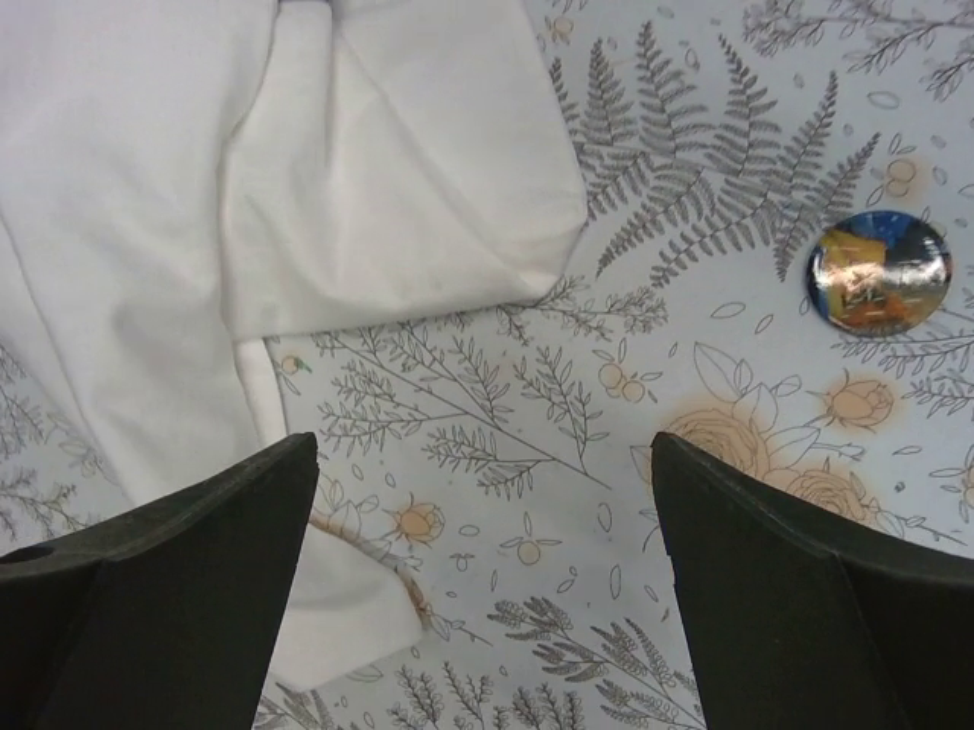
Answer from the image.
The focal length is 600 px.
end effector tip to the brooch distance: 15.7 centimeters
